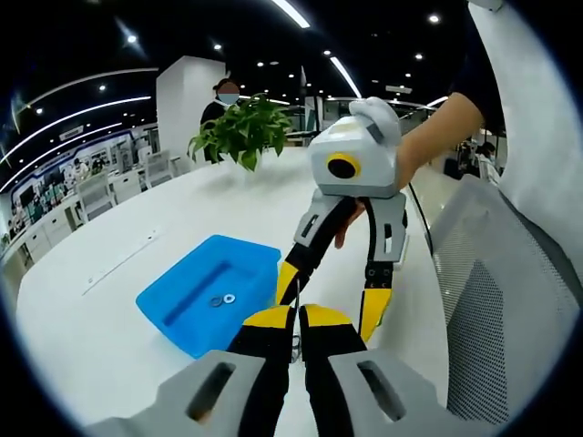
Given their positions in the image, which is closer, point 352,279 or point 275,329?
point 275,329

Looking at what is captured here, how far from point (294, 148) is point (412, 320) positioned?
1.735m

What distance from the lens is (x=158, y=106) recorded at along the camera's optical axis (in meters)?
2.489

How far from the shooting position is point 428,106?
13.207 feet

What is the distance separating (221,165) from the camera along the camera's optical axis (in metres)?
1.159

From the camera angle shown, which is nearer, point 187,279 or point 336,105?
point 187,279

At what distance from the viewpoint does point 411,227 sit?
0.375 metres

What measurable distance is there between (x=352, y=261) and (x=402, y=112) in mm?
6157

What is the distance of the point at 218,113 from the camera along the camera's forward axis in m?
1.309

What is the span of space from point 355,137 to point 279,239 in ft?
0.873

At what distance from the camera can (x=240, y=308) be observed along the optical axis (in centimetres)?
17.4

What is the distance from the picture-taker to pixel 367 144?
12.5cm

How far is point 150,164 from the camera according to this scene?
2066 mm

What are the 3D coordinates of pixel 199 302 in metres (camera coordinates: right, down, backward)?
(-0.130, 0.113, -0.220)

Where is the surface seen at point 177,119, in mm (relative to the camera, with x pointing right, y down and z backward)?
(-1980, -1665, -2449)

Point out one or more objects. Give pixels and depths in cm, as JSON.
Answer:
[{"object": "potted plant", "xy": [245, 131], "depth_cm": 54.0}]

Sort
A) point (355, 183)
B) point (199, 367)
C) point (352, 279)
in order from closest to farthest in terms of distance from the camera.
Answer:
1. point (199, 367)
2. point (355, 183)
3. point (352, 279)

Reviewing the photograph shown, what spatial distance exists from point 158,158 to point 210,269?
2.801 metres
